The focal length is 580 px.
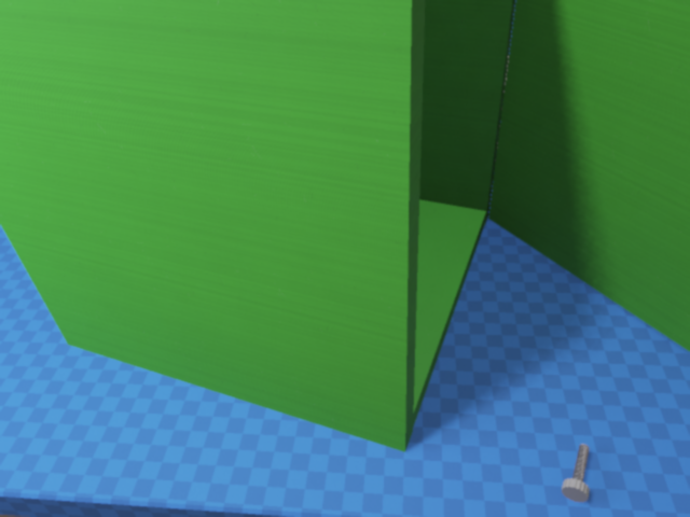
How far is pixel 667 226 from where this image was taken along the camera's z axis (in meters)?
0.381

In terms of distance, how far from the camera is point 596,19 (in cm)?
36.4

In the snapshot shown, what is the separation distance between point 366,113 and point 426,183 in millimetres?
314

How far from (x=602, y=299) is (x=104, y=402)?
0.379 metres

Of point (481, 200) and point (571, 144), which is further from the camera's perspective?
point (481, 200)

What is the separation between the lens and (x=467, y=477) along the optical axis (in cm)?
34.9

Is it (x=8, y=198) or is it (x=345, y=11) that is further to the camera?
(x=8, y=198)

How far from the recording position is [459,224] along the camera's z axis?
0.509 meters

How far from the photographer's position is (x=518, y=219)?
50.1cm

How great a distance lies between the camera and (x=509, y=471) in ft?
1.149

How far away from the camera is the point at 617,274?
433 millimetres

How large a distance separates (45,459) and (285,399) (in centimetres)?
16.0

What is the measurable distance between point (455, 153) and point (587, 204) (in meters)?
0.119

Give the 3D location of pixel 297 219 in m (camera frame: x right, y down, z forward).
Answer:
(-0.022, -0.018, 0.270)

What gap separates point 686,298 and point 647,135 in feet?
0.377

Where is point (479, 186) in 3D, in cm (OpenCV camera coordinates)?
(11.8, -6.3, 50.9)

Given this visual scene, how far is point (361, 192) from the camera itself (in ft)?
0.805

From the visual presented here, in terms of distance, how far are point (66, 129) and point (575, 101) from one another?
1.059 feet

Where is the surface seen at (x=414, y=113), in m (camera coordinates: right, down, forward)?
(0.026, -0.055, 0.219)

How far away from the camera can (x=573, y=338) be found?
0.425 m

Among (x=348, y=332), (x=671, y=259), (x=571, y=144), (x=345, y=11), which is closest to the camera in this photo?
(x=345, y=11)

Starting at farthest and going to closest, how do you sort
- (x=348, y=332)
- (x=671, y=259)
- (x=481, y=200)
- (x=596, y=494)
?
1. (x=481, y=200)
2. (x=671, y=259)
3. (x=596, y=494)
4. (x=348, y=332)

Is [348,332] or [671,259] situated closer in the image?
[348,332]
